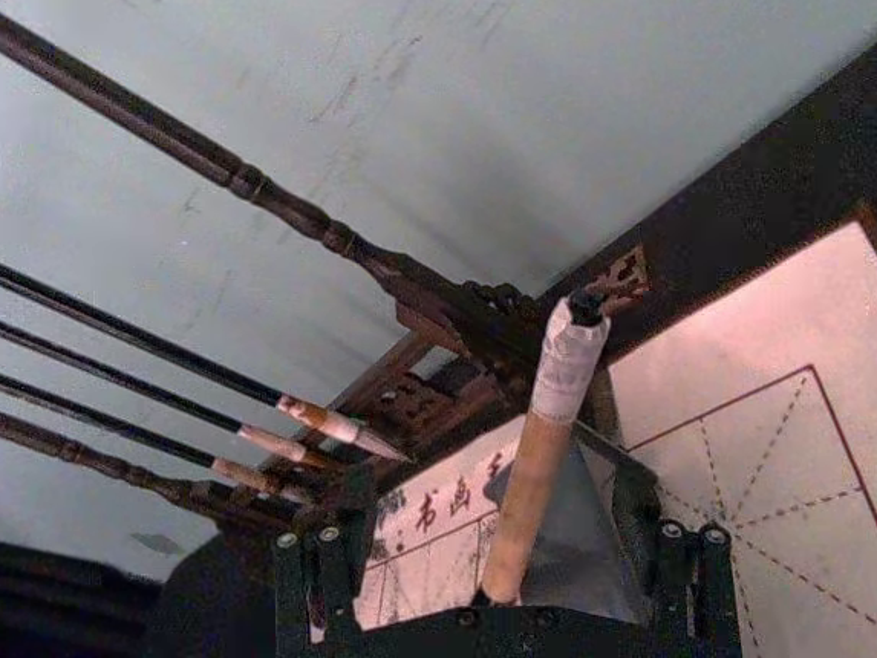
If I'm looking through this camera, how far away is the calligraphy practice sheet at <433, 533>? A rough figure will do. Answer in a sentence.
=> Its depth is about 38cm.
